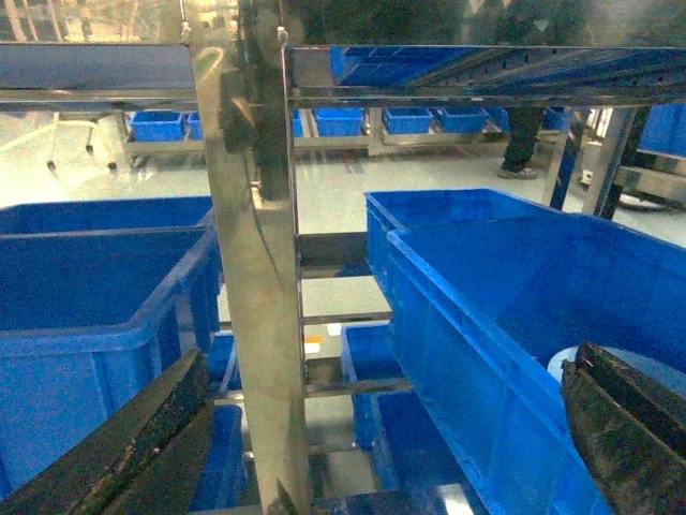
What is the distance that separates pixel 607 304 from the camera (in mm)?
646

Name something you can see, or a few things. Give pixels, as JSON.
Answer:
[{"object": "person", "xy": [525, 141]}, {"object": "tray", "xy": [557, 366]}]

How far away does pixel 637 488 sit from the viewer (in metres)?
0.077

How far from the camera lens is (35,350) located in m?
0.320

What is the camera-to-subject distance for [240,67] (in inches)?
6.95

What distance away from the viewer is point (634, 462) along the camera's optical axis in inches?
3.01

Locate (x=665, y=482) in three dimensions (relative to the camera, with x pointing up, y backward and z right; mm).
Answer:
(-34, -69, 50)

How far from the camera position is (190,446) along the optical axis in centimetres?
9.1

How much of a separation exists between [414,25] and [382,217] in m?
0.642

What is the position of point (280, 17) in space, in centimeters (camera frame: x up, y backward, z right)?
(9.6, -16.4, -2.8)

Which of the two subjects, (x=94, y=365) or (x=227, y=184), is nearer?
(x=227, y=184)

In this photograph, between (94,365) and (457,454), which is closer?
(94,365)

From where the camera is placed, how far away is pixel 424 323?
483 mm

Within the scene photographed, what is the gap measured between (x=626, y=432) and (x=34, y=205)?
3.734 feet

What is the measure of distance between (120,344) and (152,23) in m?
0.248

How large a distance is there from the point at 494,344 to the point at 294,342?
0.574ft

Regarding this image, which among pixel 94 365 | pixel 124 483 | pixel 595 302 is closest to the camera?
pixel 124 483

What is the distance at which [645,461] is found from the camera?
73 mm
